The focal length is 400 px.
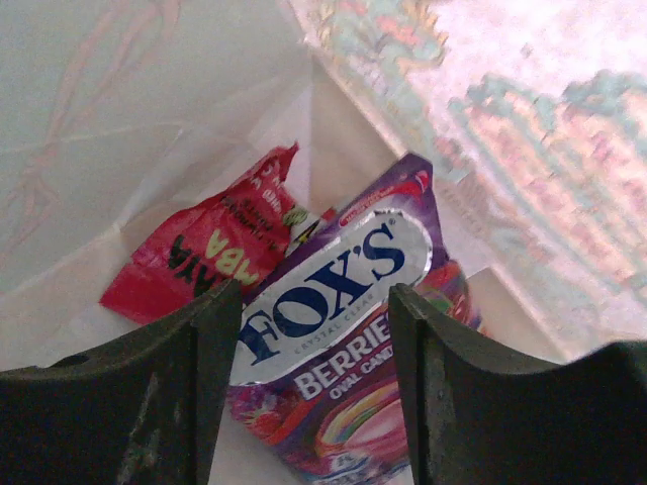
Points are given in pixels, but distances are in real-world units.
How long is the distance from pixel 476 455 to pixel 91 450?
1.80 inches

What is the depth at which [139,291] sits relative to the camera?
0.177 metres

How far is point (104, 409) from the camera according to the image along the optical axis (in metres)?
0.048

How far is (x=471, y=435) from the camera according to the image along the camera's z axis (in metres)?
0.049

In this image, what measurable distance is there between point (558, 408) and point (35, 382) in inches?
1.86

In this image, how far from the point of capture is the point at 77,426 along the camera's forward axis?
1.72 inches

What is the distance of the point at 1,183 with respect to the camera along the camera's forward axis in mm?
161

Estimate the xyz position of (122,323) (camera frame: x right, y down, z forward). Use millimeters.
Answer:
(-89, 36, 169)

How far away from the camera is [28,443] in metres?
0.037

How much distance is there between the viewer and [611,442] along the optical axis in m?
0.029

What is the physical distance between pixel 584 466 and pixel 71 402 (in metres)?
0.048

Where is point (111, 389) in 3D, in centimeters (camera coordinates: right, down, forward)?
(-2.4, 1.7, 4.4)

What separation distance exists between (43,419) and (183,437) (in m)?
0.035

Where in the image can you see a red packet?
(197, 258)

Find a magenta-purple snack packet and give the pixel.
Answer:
[339, 323]

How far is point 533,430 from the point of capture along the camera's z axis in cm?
3.5

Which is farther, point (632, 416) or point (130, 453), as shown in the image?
point (130, 453)
